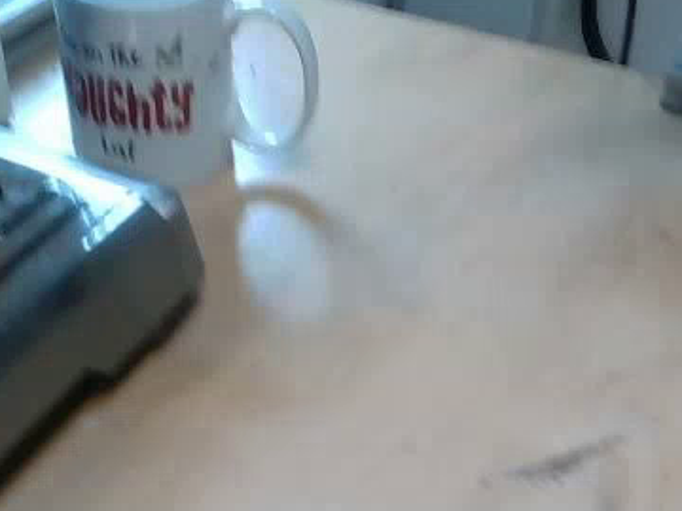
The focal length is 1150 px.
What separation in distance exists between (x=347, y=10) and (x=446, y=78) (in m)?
0.103

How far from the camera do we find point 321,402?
0.436 m

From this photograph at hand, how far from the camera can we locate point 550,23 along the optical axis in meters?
1.140

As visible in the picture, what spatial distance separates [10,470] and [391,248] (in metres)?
0.202

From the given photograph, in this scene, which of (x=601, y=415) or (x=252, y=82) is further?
(x=252, y=82)

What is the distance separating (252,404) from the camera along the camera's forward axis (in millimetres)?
433

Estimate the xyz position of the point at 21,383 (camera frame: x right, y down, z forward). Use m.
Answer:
(-0.108, 0.043, 0.379)

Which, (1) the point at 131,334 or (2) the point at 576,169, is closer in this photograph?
(1) the point at 131,334

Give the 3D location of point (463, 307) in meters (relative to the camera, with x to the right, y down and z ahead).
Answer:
(0.051, 0.022, 0.487)

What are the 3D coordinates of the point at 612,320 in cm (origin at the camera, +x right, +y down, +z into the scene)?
(11.1, 2.7, 48.3)

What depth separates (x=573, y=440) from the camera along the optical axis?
42.5 cm

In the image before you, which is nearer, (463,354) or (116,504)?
(116,504)

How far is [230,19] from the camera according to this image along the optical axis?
526 millimetres

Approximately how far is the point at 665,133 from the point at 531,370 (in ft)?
0.692

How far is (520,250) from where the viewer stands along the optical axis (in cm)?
52.3

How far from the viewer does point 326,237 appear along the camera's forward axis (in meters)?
0.526

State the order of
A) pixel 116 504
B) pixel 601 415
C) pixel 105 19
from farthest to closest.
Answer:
pixel 105 19 → pixel 601 415 → pixel 116 504

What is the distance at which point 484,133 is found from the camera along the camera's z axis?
0.607 meters

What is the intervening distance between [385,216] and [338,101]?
11.3 centimetres

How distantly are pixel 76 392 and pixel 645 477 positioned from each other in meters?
0.210

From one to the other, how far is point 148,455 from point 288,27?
218 millimetres

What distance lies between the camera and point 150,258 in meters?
0.438

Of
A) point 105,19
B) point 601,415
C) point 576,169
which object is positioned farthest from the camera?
point 576,169
